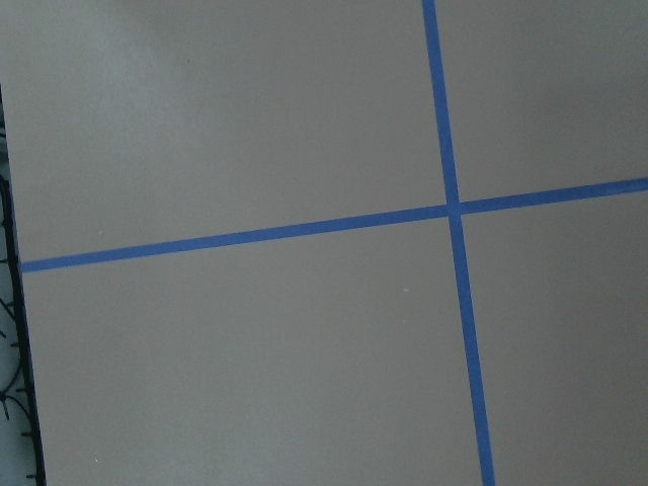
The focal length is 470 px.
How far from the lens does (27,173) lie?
0.437m

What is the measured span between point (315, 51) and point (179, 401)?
324 mm

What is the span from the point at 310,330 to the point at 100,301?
7.62 inches

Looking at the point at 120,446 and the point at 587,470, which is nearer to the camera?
the point at 587,470

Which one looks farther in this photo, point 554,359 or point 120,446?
point 120,446

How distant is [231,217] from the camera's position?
40.7cm

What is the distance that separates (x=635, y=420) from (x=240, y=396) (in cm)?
31.3

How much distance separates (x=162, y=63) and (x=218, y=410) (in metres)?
0.309

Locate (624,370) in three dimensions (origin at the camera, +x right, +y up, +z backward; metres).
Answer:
(0.229, -0.095, -0.358)

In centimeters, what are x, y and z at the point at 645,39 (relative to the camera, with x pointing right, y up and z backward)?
(24.6, 15.8, -35.8)

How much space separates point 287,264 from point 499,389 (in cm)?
19.8

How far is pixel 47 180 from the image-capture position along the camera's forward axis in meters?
0.434

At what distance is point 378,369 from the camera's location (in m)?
0.387

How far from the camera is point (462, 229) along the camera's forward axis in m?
0.378

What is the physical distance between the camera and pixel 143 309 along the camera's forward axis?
0.419m

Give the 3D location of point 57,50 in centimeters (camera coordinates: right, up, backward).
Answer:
(-24.7, 18.1, -43.4)

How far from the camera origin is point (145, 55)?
1.380 feet

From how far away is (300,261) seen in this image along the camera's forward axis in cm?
39.7

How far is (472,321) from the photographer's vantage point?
1.232 feet

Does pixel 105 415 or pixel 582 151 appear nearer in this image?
pixel 582 151

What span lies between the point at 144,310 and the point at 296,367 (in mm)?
145
